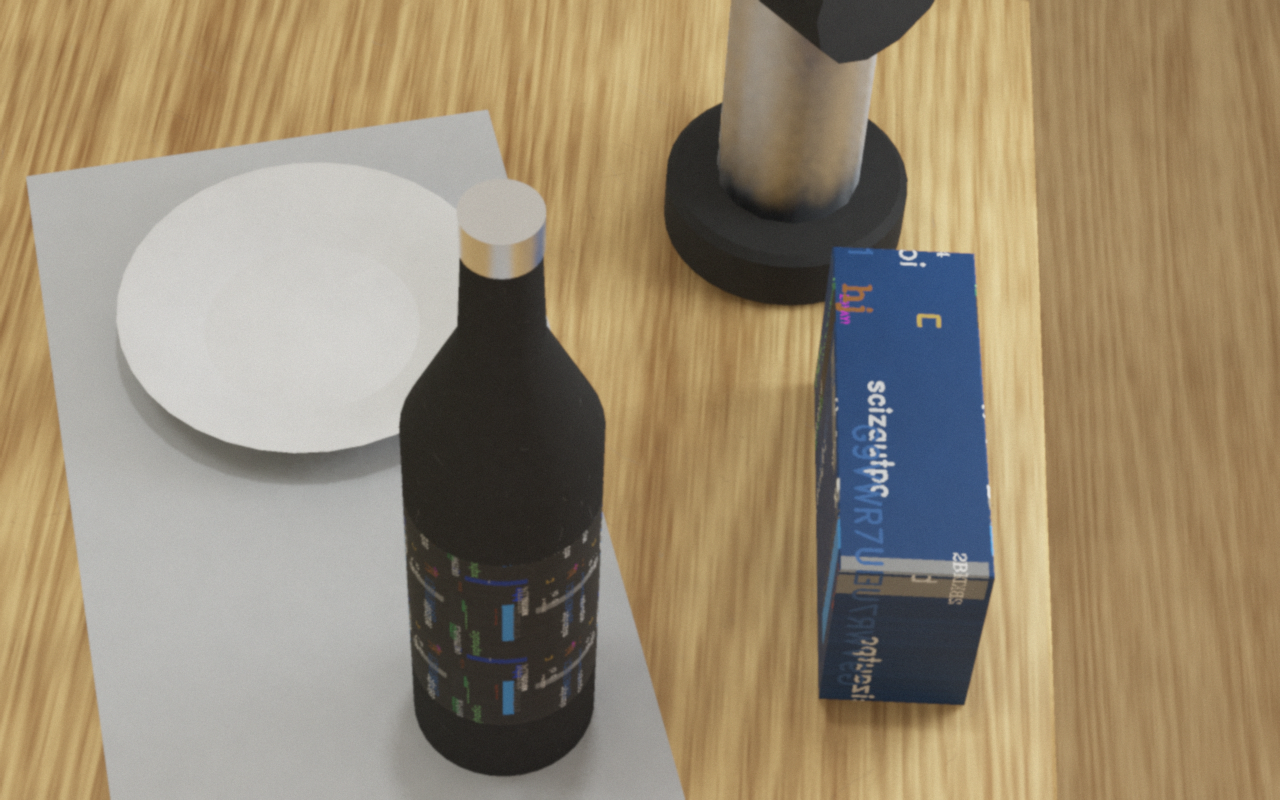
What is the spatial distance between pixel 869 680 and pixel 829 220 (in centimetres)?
24.4

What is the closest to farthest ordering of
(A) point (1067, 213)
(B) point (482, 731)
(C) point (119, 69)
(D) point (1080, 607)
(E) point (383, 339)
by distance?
(B) point (482, 731) < (E) point (383, 339) < (C) point (119, 69) < (D) point (1080, 607) < (A) point (1067, 213)

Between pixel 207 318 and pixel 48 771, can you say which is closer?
pixel 48 771

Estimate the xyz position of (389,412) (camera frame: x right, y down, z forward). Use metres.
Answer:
(-0.112, 0.006, 1.212)

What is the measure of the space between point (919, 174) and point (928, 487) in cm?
28.3

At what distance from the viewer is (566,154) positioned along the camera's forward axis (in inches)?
52.65

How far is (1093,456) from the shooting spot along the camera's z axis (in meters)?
2.025

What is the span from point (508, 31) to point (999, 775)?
488 mm

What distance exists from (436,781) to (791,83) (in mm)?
344

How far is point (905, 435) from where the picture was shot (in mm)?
1113

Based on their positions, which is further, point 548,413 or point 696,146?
point 696,146

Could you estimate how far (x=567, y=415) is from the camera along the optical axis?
96.5cm

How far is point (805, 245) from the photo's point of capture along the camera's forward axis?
4.127 feet

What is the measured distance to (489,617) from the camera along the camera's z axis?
1.022 m

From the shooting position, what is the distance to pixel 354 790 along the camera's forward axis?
3.630 ft

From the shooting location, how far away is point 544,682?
1.065 meters

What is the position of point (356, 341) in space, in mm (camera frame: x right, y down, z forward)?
(-131, -27, 1251)
